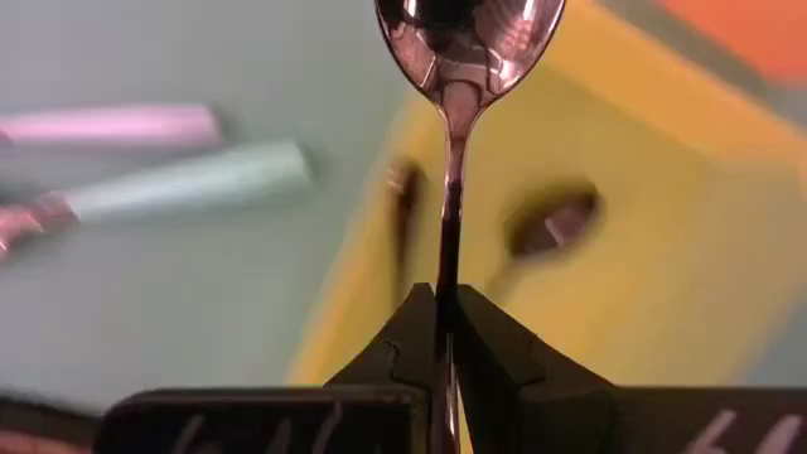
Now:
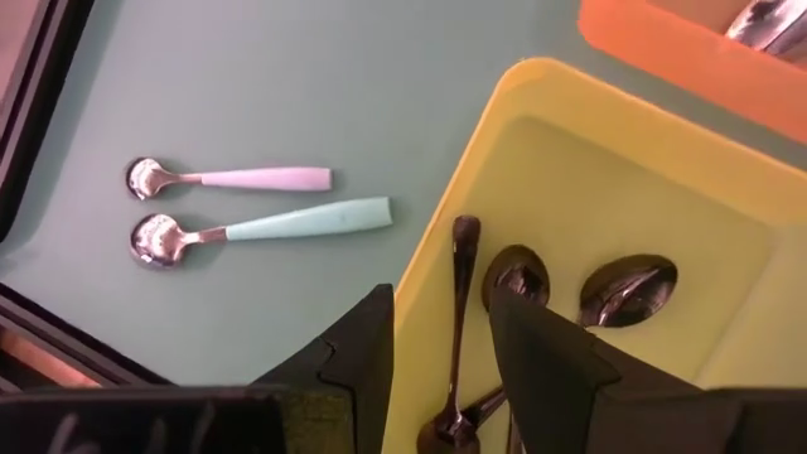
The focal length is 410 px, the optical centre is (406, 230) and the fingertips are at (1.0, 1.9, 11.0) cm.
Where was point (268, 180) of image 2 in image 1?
[118, 129]
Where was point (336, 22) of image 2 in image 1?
out of view
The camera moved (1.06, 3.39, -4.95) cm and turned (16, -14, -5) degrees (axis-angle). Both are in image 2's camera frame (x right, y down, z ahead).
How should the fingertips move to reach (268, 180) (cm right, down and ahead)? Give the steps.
In image 1: (118, 129)
Lens distortion: small
Corrected for the turn = (118, 129) rotated by (-16, 14, 5) degrees = (258, 234)
Shift in y = 234 − 180 = 54 px
Pixels from centre = 234 − 230 = 4 px
Depth = (focal length × move down − pixels from centre × move ahead) ÷ shift = (410 × 3.39 − 4 × (-4.95)) ÷ 54 = (1389.9 − (-19.8)) ÷ 54 = 1409.7 ÷ 54 = 26.1 cm
Right of the camera = (x − centre x) × depth ÷ focal length = (268 − 406) × 26.1 ÷ 410 = -8.8 cm
Down from the camera = (y − centre y) × depth ÷ focal length = (180 − 230) × 26.1 ÷ 410 = -3.2 cm
From the fingertips = (right, down, depth) − fingertips = (-8.8, -3.2, 26.1) − (1.0, 1.9, 11.0) = (-9.8, -5.1, 15.1) cm
Between the fingers? no
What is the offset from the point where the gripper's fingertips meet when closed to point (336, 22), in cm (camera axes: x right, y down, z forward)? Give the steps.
In image 1: out of view, so can't triangulate
Estimated depth ≈ 26.1 cm
Right of the camera ≈ -4.6 cm
Down from the camera ≈ -13.4 cm
From the fingertips = (right, down, depth) − fingertips = (-4.6, -13.4, 26.1) − (1.0, 1.9, 11.0) = (-5.6, -15.3, 15.1) cm
Between the fingers? no
